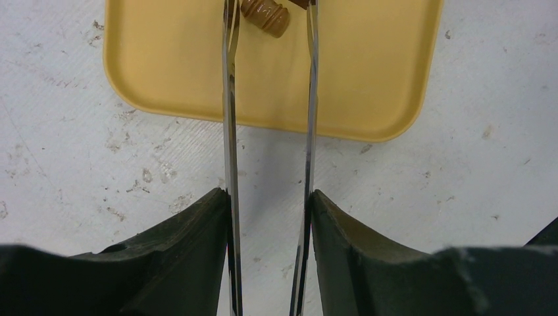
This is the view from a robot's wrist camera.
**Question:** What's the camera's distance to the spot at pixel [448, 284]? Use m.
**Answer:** 0.03

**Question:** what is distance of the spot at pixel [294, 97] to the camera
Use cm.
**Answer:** 21

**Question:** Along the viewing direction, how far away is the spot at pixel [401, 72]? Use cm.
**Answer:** 21

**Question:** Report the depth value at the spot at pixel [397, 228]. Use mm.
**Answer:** 229

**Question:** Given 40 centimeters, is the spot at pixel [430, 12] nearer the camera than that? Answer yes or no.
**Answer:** Yes.

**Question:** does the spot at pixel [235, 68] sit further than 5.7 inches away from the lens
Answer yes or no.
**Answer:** Yes.

